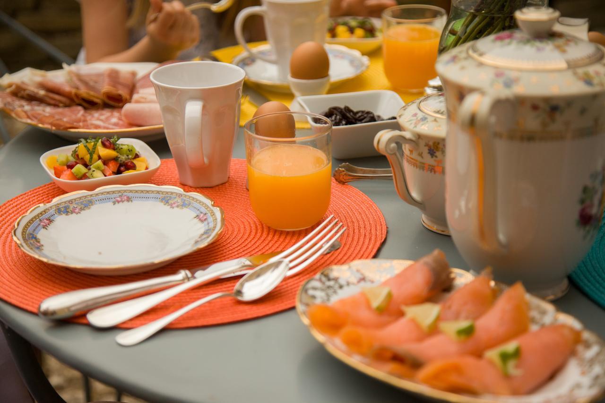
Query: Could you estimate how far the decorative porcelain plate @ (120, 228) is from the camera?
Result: 73.1 centimeters
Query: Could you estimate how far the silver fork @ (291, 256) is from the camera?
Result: 69.1 centimeters
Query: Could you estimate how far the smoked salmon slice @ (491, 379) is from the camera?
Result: 52.8 centimeters
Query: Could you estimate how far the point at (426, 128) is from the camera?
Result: 70.4 centimeters
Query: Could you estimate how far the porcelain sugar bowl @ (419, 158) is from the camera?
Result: 71.6 centimeters
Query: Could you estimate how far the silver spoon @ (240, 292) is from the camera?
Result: 65.3 centimeters
